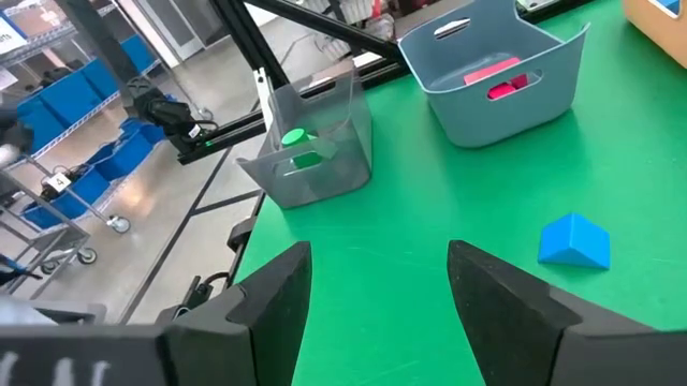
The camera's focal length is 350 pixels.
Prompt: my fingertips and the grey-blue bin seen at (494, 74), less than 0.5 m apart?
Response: Yes

